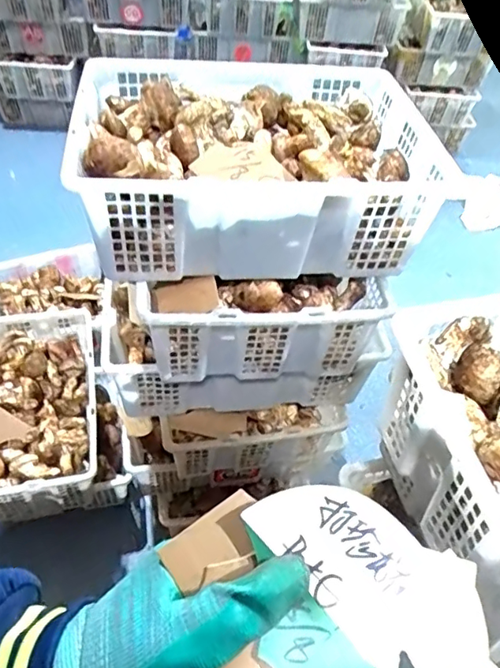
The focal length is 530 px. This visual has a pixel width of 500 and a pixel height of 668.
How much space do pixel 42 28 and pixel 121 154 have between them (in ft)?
5.315

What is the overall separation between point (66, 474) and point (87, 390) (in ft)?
0.602

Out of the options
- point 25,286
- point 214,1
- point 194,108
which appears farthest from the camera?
point 214,1

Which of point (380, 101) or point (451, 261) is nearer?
point (380, 101)

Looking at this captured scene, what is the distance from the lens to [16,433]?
108.1cm

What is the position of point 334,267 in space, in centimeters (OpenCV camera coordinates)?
(11.5, -9.1, 72.3)

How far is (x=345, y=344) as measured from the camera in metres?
0.768

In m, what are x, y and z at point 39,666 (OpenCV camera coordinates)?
(-0.089, 0.142, 0.226)

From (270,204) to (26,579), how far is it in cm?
47.7

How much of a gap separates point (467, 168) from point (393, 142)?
188.2 centimetres

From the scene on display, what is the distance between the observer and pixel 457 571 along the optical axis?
0.273 m

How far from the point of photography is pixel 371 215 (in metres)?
0.654

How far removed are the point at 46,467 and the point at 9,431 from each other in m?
0.110

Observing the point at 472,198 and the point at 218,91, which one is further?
the point at 472,198

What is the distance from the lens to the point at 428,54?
2.065 m

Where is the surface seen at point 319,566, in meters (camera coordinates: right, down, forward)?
(0.033, 0.109, 0.249)

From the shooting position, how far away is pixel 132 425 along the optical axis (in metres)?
1.098

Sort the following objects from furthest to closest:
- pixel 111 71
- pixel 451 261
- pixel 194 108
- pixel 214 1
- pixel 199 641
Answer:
pixel 451 261, pixel 214 1, pixel 111 71, pixel 194 108, pixel 199 641

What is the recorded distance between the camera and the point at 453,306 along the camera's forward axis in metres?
0.512

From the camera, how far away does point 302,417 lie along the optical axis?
1.039m

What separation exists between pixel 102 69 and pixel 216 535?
729 mm

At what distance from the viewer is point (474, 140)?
7.650 feet

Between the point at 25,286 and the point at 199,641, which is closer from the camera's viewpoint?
the point at 199,641
